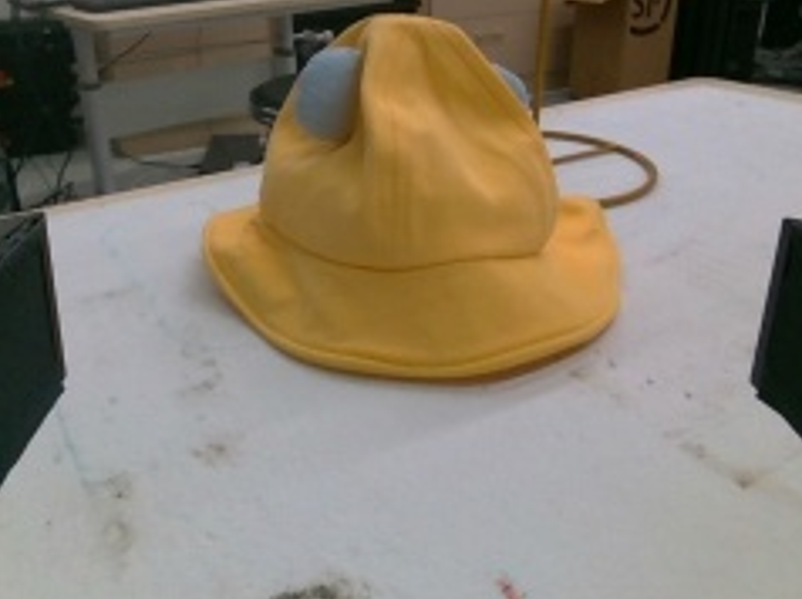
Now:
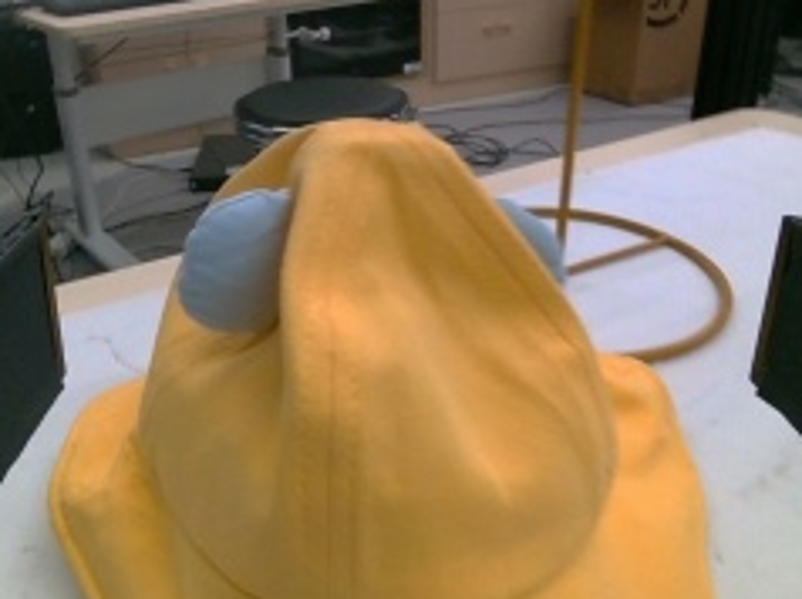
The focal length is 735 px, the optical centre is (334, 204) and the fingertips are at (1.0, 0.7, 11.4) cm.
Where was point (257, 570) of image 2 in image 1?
[351, 243]
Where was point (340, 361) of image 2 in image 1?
[398, 126]
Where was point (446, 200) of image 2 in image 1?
[455, 56]
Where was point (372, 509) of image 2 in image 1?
[417, 199]
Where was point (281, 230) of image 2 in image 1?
[358, 69]
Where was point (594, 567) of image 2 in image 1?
[544, 262]
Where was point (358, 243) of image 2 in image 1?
[403, 78]
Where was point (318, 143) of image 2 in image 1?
[377, 22]
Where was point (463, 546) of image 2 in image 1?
[468, 223]
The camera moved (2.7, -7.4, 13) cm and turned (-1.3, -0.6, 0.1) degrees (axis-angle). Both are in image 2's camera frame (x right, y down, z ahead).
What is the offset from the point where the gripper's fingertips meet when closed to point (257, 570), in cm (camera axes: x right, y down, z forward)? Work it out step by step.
Match in image 1: (351, 243)
Lens distortion: small
Without the rotation = (351, 243) rotated by (1.3, 0.6, -0.1) degrees = (359, 226)
Shift in y = 226 − 570 = -344 px
Pixels from centre = 226 − 204 = 22 px
Depth = (focal length × move down − pixels from centre × move ahead) / shift = (735 × (-7.4) − 22 × 13) / (-344) = (-5439 − 286) / (-344) = -5725 / (-344) = 16.6 cm
Right of the camera = (x − centre x) × depth / focal length = (257 − 334) × 16.6 / 735 = -1.7 cm
Down from the camera = (y − centre y) × depth / focal length = (570 − 204) × 16.6 / 735 = 8.3 cm
Offset = (right, down, depth) − fingertips = (-1.7, 8.3, 16.6) − (1.0, 0.7, 11.4) = (-2.7, 7.6, 5.2) cm
Would closing now pinch that exact spot? no
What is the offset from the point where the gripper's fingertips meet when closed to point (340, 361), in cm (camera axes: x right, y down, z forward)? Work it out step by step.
Match in image 1: (398, 126)
Lens distortion: small
Without the rotation = (398, 126) rotated by (1.3, 0.6, -0.1) degrees = (406, 109)
Shift in y = 109 − 361 = -252 px
Pixels from centre = 109 − 204 = -95 px
Depth = (focal length × move down − pixels from centre × move ahead) / shift = (735 × (-7.4) − (-95) × 13) / (-252) = (-5439 − (-1235)) / (-252) = -4204 / (-252) = 16.7 cm
Right of the camera = (x − centre x) × depth / focal length = (340 − 334) × 16.7 / 735 = 0.1 cm
Down from the camera = (y − centre y) × depth / focal length = (361 − 204) × 16.7 / 735 = 3.6 cm
Offset = (right, down, depth) − fingertips = (0.1, 3.6, 16.7) − (1.0, 0.7, 11.4) = (-0.9, 2.9, 5.3) cm
Would closing now pinch that exact spot? no
